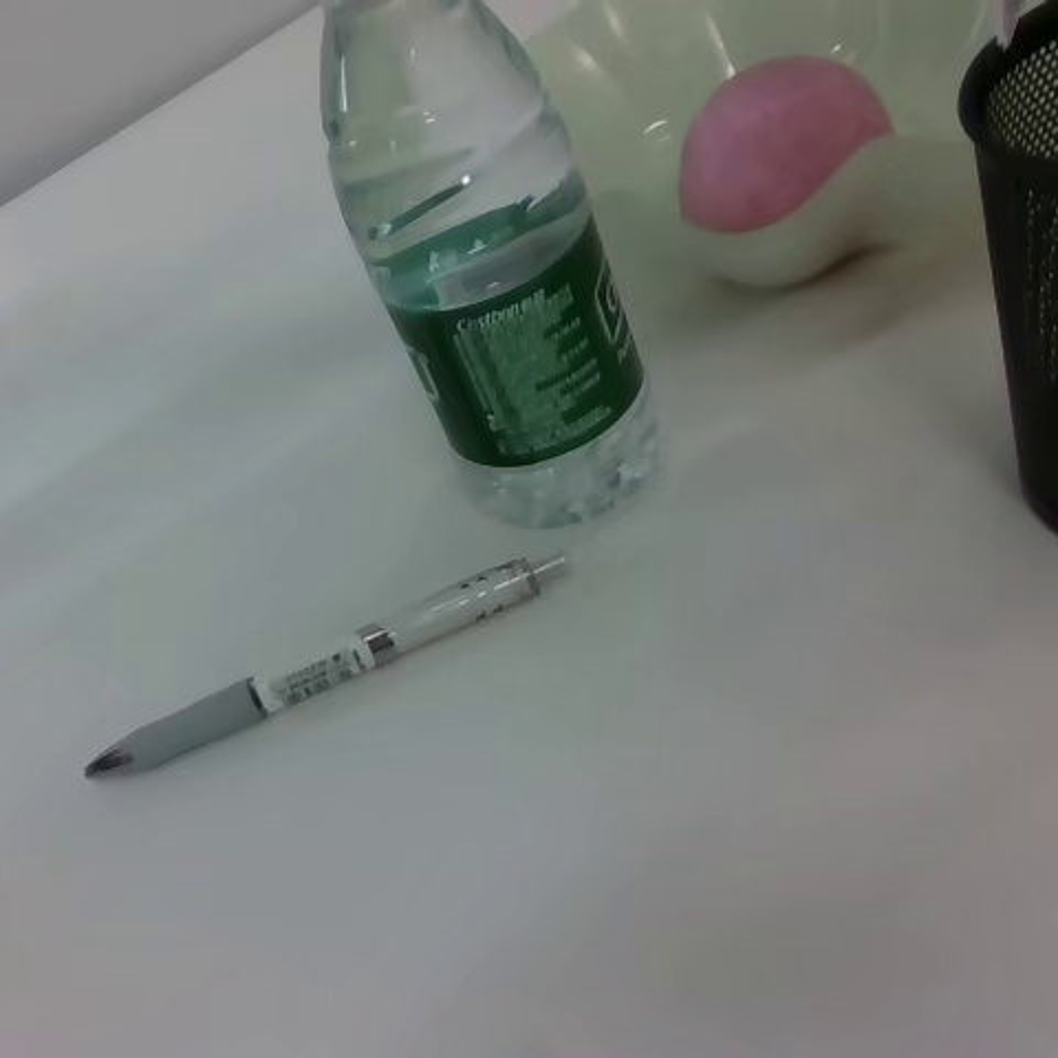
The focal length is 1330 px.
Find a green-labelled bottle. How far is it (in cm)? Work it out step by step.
Pixel: (497, 287)
Edges: (376, 287), (592, 218)
Span in pixels = sqrt((592 - 376)^2 + (287 - 218)^2) = 227 px
Real span: about 5.7 cm
Distance from the camera = focal length * real span / span in pixels = 1330 * 5.7 / 227 = 33.4 cm
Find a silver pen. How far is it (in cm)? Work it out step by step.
Pixel: (331, 662)
Edges: (85, 775), (565, 558)
Span in pixels = sqrt((565 - 85)^2 + (775 - 558)^2) = 527 px
Real span: about 14.9 cm
Distance from the camera = focal length * real span / span in pixels = 1330 * 14.9 / 527 = 37.6 cm
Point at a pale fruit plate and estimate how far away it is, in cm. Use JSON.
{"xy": [618, 56], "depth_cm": 51.9}
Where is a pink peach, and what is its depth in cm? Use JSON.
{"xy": [783, 131], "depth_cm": 39.5}
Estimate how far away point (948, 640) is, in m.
0.306
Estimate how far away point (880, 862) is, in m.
0.272
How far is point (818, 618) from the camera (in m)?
0.325
